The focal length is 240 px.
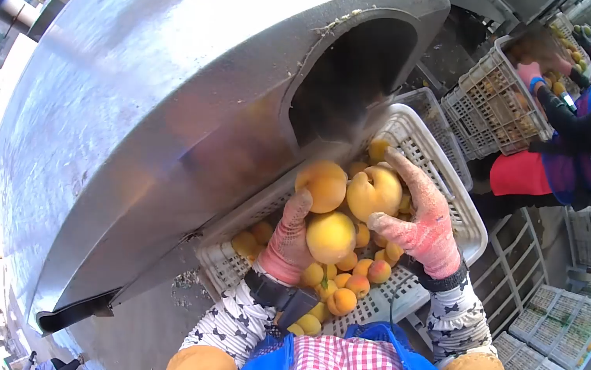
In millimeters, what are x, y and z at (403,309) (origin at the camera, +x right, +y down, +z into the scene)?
(202, 235, 376)

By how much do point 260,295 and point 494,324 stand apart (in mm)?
1878

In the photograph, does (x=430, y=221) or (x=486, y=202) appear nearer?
(x=430, y=221)

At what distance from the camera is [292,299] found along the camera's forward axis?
0.296 m

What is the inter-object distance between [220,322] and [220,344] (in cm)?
3.5

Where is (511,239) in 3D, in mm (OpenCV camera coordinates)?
(1620, 390, 1216)

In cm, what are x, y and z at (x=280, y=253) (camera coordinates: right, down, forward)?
(-2.0, 8.5, 29.1)

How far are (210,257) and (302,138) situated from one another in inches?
12.50

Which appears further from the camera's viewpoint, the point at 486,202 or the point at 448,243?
the point at 486,202

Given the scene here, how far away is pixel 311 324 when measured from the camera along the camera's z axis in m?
0.496

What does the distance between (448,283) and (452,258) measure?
33 mm

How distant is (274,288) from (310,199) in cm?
13.4

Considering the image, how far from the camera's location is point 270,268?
11.60 inches

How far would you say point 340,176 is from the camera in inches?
10.71

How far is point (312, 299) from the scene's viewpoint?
28.9cm

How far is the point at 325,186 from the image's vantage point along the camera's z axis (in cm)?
26.0

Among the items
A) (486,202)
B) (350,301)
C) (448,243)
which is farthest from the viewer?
(486,202)

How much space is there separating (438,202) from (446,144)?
1.033 metres

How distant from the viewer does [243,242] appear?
59.8 cm

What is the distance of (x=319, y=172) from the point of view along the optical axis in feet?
0.857

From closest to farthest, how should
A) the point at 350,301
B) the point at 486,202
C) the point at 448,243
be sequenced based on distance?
the point at 448,243 < the point at 350,301 < the point at 486,202

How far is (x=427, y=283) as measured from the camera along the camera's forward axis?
0.260m
